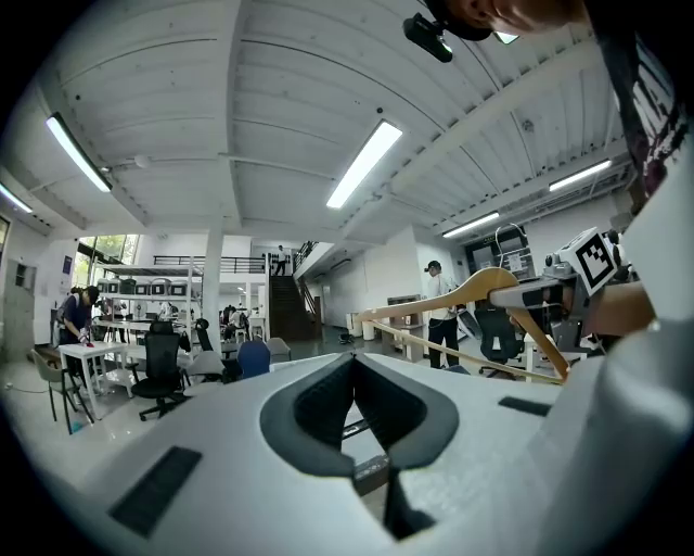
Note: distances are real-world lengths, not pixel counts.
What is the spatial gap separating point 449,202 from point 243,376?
423.9 cm

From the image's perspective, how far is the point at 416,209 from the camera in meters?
2.790

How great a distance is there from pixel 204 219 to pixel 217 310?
1.574 meters

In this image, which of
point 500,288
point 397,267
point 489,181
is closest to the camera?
point 500,288

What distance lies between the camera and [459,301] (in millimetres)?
232

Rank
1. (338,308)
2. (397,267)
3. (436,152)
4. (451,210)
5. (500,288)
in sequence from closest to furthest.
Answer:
(500,288) → (436,152) → (451,210) → (397,267) → (338,308)

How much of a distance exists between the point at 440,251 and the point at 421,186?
2.017 meters

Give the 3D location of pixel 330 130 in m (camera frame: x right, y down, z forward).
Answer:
(-0.189, -1.394, 1.267)

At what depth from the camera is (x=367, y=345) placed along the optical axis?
3534 mm

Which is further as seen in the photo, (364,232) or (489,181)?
(364,232)

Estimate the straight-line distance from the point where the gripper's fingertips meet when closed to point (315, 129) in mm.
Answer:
1859

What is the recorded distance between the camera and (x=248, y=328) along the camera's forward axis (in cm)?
398.2

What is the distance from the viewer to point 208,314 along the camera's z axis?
205.8 centimetres

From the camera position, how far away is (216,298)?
7.302 ft

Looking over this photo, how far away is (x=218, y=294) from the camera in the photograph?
90.65 inches

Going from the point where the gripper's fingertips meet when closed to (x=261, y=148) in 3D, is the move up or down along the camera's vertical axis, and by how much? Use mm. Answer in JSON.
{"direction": "up", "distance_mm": 1383}

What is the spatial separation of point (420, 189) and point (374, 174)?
2.739 ft

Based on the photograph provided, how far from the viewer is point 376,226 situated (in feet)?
11.282

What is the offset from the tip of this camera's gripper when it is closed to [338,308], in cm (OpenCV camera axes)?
(-41.5, 118.5, 585.7)

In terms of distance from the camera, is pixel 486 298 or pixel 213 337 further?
pixel 213 337

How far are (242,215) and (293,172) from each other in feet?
4.565

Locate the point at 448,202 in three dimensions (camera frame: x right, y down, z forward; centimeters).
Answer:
(179.9, -133.5, 258.3)

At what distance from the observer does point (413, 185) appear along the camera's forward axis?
215.1cm

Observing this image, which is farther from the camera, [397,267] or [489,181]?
[397,267]

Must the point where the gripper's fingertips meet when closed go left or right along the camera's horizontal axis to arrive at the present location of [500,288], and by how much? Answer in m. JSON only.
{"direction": "right", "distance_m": 0.216}

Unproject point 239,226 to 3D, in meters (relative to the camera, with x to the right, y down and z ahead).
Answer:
(-1.955, -0.869, 2.506)

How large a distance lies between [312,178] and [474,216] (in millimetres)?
3099
